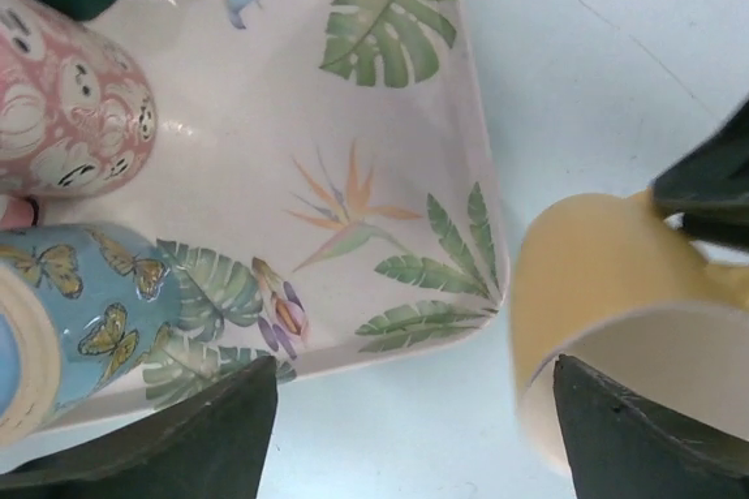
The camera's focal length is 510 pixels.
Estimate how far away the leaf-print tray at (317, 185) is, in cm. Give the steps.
Physical size: about 25.0 cm
Edges: (47, 214), (489, 155)
Size in the image = sqrt((489 - 47)^2 + (214 - 155)^2) = 446 px
Depth = focal length * physical size / size in the image = 510 * 25.0 / 446 = 28.6 cm
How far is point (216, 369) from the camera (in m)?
0.31
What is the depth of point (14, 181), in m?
0.20
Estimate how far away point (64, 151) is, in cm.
21.2
